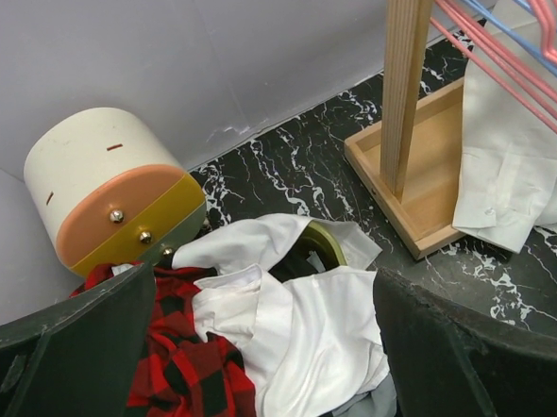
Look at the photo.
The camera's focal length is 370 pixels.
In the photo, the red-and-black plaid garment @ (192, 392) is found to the left of the gripper.
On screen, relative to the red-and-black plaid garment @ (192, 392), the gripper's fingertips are higher.
